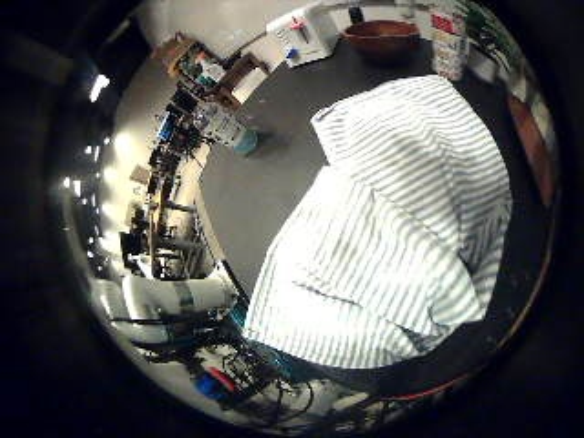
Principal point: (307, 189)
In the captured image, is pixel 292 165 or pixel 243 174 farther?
pixel 243 174

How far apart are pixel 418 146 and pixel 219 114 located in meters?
0.354

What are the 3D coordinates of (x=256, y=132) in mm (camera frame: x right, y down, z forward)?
(-149, -142, 348)

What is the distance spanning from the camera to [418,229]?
0.362 feet

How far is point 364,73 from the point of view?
0.841 ft

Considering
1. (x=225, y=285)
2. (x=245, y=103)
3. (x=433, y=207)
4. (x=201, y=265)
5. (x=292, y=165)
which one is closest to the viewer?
(x=433, y=207)

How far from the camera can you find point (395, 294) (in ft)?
0.341

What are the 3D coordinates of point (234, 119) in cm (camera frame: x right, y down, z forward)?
(-17.1, -14.4, 26.5)

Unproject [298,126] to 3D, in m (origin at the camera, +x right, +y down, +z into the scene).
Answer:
(-0.027, -0.123, 0.282)

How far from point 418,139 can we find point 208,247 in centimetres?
234.7

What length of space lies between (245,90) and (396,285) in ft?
3.818

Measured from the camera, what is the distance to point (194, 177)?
8.159 feet

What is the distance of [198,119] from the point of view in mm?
211

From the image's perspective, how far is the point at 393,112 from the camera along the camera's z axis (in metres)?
0.185

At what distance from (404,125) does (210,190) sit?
506 millimetres

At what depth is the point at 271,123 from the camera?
1.091ft

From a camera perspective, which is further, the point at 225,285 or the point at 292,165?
the point at 225,285

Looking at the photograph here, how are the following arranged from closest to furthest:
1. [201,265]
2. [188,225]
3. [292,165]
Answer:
[292,165] → [201,265] → [188,225]

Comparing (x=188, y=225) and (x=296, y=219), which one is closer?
(x=296, y=219)

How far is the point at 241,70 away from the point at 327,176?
125.8 centimetres

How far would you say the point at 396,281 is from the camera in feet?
0.362

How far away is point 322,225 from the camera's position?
18.6cm

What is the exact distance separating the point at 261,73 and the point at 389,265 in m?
1.209
